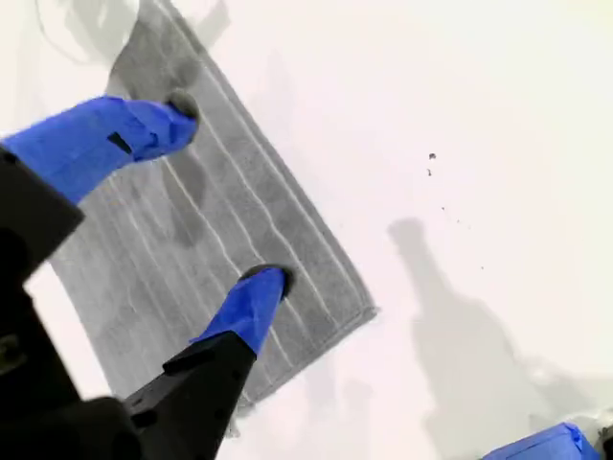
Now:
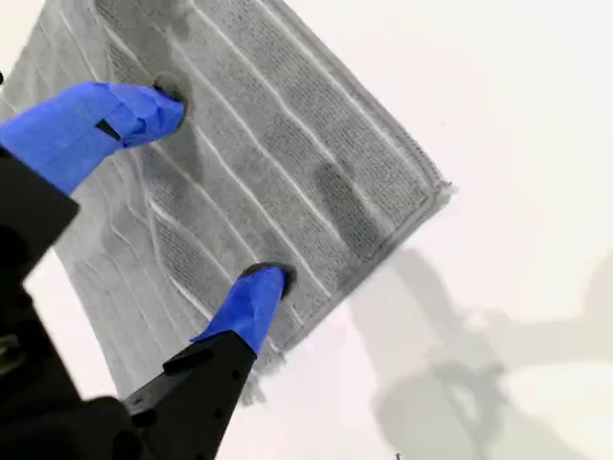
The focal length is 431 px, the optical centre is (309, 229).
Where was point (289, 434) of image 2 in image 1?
out of view
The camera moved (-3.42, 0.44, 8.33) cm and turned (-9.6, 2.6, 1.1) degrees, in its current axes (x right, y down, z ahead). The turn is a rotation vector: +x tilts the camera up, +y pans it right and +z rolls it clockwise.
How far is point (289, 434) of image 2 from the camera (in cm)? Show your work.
Match in image 1: out of view, so can't triangulate
Depth ≈ 21.4 cm
